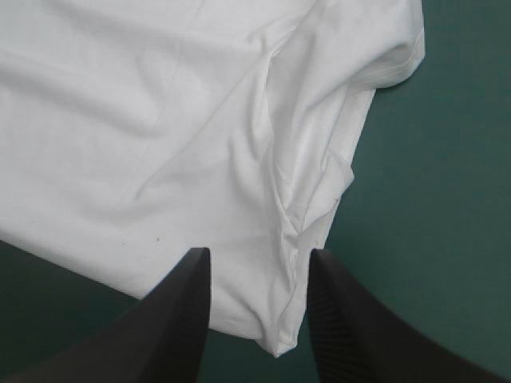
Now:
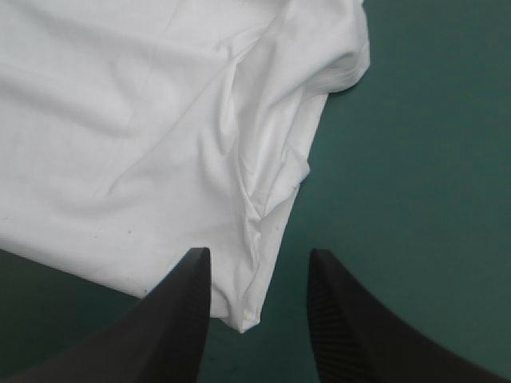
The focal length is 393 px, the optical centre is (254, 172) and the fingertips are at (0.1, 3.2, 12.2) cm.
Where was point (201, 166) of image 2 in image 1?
[232, 172]
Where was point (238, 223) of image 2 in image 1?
[272, 238]
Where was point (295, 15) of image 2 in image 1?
[338, 1]
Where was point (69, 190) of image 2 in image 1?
[95, 193]
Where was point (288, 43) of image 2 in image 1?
[330, 34]
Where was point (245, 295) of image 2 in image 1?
[281, 317]
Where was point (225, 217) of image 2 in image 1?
[258, 229]
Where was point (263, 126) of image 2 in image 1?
[300, 130]
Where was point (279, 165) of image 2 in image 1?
[319, 175]
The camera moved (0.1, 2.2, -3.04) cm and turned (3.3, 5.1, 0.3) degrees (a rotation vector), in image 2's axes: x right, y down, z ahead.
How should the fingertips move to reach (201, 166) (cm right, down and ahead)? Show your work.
Match in image 1: (232, 172)
Lens distortion: small
Corrected for the turn = (232, 172) rotated by (-3.3, -5.1, -0.3) degrees = (197, 195)
Shift in y = 195 - 166 = 29 px
Pixels from centre = 195 - 172 = 23 px
Depth = (focal length · move down - pixels from centre · move ahead) / shift = (393 · 2.2 - 23 · (-3.04)) / 29 = (864.6 - (-69.92)) / 29 = 934.52 / 29 = 32.2 cm
Right of the camera = (x - centre x) · depth / focal length = (201 - 254) · 32.2 / 393 = -4.3 cm
Down from the camera = (y - centre y) · depth / focal length = (166 - 172) · 32.2 / 393 = -0.5 cm
From the fingertips = (right, down, depth) - fingertips = (-4.3, -0.5, 32.2) - (0.1, 3.2, 12.2) = (-4.4, -3.7, 20.0) cm
Between the fingers? no
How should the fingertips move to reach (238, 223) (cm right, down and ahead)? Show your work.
Match in image 1: (272, 238)
Lens distortion: small
Corrected for the turn = (272, 238) rotated by (-3.3, -5.1, -0.3) degrees = (237, 262)
Shift in y = 262 - 223 = 39 px
Pixels from centre = 262 - 172 = 90 px
Depth = (focal length · move down - pixels from centre · move ahead) / shift = (393 · 2.2 - 90 · (-3.04)) / 39 = (864.6 - (-273.6)) / 39 = 1138.2 / 39 = 29.2 cm
Right of the camera = (x - centre x) · depth / focal length = (238 - 254) · 29.2 / 393 = -1.2 cm
Down from the camera = (y - centre y) · depth / focal length = (223 - 172) · 29.2 / 393 = 3.8 cm
From the fingertips = (right, down, depth) - fingertips = (-1.2, 3.8, 29.2) - (0.1, 3.2, 12.2) = (-1.3, 0.6, 17.0) cm
Between the fingers? no
